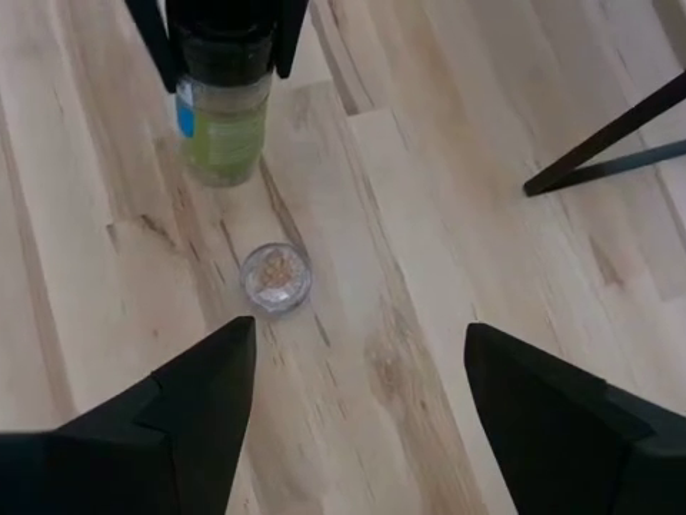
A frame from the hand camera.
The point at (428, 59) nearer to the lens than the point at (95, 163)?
No

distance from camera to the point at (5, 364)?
26.9 cm

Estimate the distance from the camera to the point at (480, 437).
30.3 cm

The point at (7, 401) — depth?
26.5 cm

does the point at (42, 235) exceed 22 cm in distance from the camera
Yes

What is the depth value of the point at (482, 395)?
9.8 cm

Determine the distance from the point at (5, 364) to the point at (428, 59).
35.3 cm

